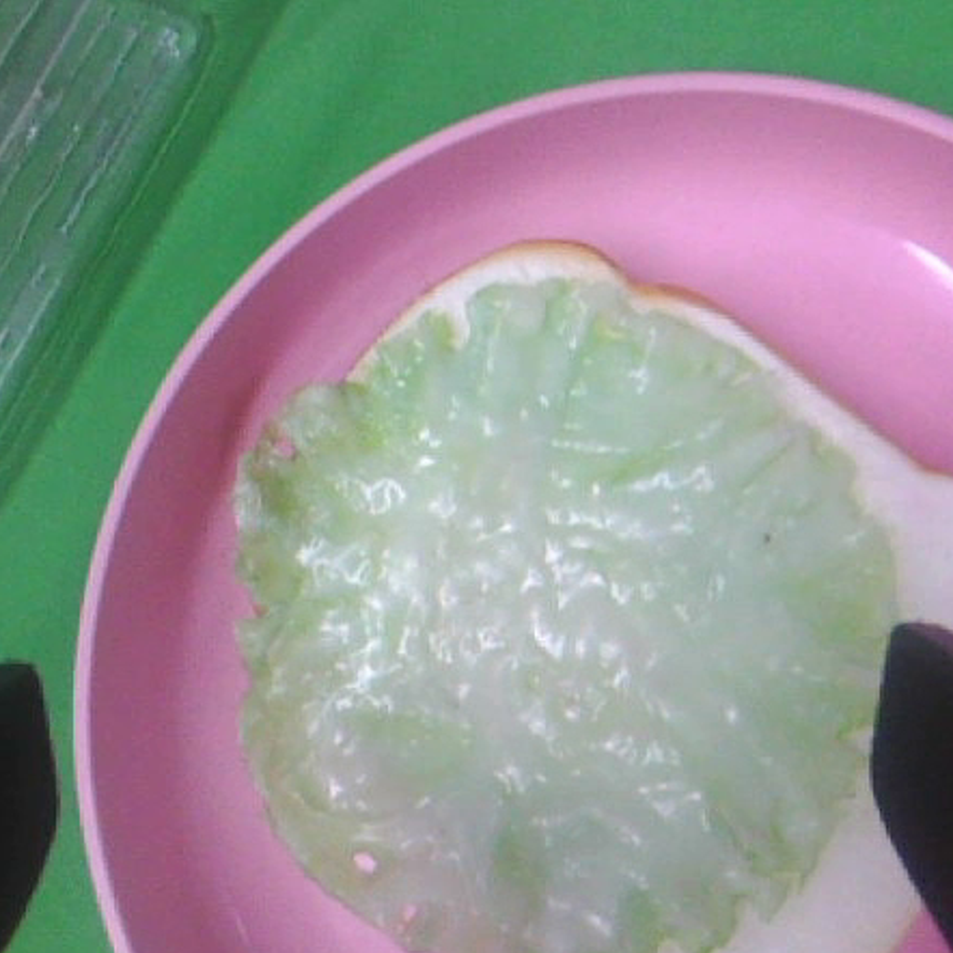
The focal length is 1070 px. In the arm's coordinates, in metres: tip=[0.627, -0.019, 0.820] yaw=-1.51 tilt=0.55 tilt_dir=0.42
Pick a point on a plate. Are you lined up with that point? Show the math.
Plate: pixel (938, 277)
Going straight down, the gripper lands at: (515, 679)
Offset right in the picture ≈ 0.076 m
Offset up in the picture ≈ 0.074 m
Picture right, in the arm's axes = (cos(yaw), sin(yaw)) = (cos(-1.51), sin(-1.51)) = (0.061, -0.998)
Picture up, in the arm's axes = (-sin(yaw), cos(yaw)) = (0.998, 0.061)
Move = offset right × picture right + offset up × picture up = 0.076 × (0.061, -0.998) + 0.074 × (0.998, 0.061) = (0.078, -0.071) m
Goal = tip + move = (0.627, -0.019) + (0.078, -0.071) = (0.705, -0.090) m
Distance to move = √(0.078² + (-0.071)²) = 0.105 m
Lined up (within 0.02 m)? 0.105 ≥ 0.02, so no
